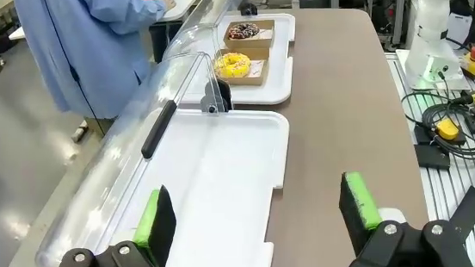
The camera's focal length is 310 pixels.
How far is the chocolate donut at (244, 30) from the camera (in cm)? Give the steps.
Real size ≈ 9.2 cm
Edge pixels: (228, 31), (259, 31)
Size in pixels = 259 − 228 = 31 px
Depth = focal length × real size ÷ size in pixels = 310 × 9.2 ÷ 31 = 92.0 cm
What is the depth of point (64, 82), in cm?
85.1
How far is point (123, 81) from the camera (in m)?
0.882
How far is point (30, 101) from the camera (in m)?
2.556
